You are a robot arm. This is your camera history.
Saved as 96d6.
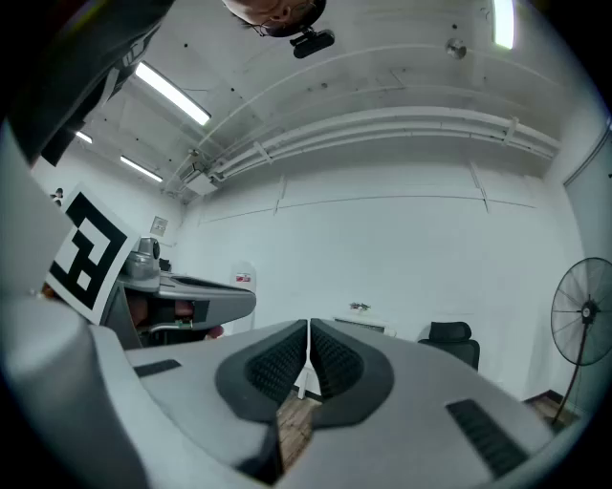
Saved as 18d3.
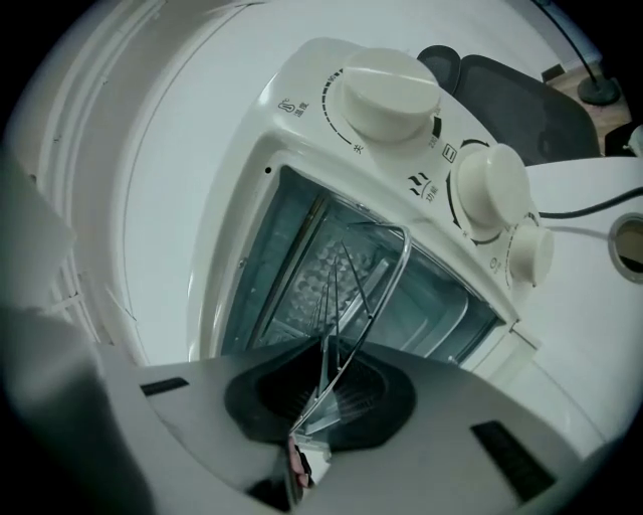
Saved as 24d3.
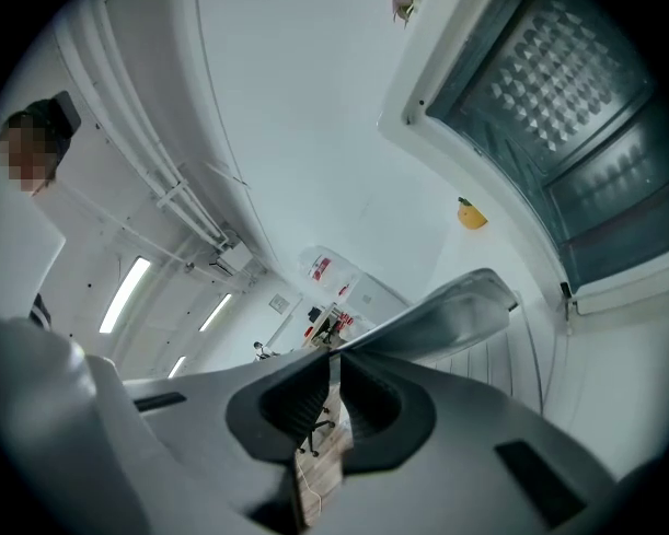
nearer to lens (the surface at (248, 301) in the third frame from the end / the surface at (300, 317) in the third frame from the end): The surface at (248, 301) in the third frame from the end.
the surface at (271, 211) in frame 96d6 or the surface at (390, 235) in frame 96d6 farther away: The surface at (271, 211) in frame 96d6.
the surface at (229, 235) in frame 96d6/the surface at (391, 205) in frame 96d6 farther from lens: The surface at (229, 235) in frame 96d6.
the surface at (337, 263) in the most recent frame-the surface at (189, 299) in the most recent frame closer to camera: The surface at (337, 263) in the most recent frame.
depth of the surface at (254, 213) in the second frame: 0.2 feet.
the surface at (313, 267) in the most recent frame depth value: 4.2 feet.
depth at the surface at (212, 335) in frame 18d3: 0.3 feet.
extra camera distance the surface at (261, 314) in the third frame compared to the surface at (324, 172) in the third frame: 12.9 feet.
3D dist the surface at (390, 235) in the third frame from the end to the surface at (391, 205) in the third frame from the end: 1.1 feet.
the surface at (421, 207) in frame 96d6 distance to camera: 3.9 feet.
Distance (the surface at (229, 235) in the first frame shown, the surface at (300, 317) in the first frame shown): 6.4 feet.
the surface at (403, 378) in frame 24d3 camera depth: 0.2 feet.
